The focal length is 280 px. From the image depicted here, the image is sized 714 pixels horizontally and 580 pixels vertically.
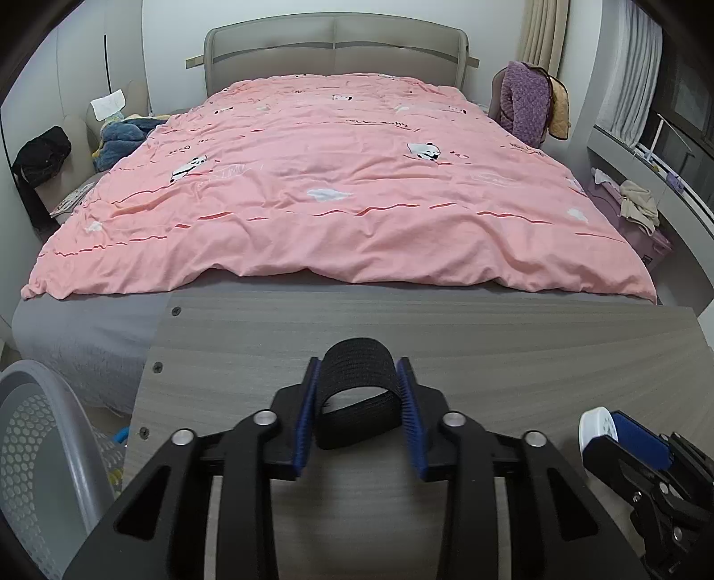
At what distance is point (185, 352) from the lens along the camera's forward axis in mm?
142

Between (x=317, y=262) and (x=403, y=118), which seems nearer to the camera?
(x=317, y=262)

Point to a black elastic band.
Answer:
[354,393]

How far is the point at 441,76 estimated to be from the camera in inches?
54.30

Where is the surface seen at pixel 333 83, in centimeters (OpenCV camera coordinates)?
(-14.8, -131.3, 123.5)

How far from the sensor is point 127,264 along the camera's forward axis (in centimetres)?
32.7

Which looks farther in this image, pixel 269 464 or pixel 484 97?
pixel 484 97

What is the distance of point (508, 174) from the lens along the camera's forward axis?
21.50 inches

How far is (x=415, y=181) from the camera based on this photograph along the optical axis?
46.9 cm

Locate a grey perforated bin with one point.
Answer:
(40, 445)

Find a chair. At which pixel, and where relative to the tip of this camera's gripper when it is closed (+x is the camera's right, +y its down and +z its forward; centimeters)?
[496, 95], offset (74.9, -117.0, 89.2)

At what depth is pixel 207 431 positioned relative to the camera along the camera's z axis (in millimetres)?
116

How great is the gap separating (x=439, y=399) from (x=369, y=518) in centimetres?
7.0

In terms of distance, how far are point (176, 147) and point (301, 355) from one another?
0.92m

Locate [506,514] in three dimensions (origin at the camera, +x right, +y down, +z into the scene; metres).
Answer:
(0.076, 0.108, 0.095)

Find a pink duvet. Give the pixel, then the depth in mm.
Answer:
[338,192], 435 mm

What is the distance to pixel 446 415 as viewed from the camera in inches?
3.03

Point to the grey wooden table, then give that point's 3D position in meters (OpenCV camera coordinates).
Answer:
(536, 356), at (0.119, 0.035, 0.154)

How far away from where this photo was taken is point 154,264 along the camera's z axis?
33.2cm

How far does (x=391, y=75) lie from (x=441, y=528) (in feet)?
7.04

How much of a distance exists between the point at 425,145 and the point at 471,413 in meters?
0.67

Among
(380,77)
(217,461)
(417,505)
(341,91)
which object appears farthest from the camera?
(380,77)
